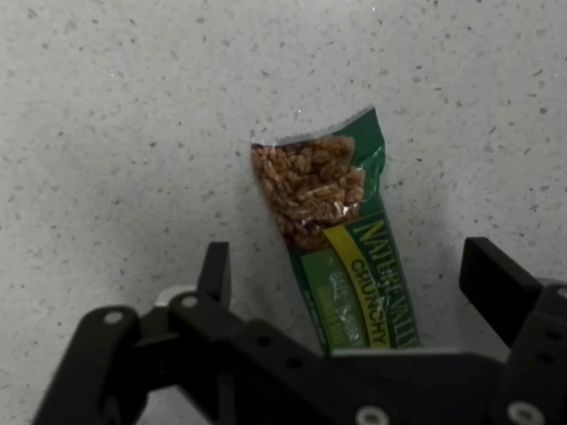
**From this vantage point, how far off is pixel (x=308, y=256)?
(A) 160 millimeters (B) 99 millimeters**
(A)

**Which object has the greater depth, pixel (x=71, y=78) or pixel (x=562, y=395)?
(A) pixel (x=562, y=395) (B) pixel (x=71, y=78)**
(B)

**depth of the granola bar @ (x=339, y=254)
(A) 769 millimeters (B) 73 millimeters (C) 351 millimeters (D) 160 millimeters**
(D)

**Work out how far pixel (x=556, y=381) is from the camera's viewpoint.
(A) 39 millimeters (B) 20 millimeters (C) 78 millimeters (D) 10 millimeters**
(C)

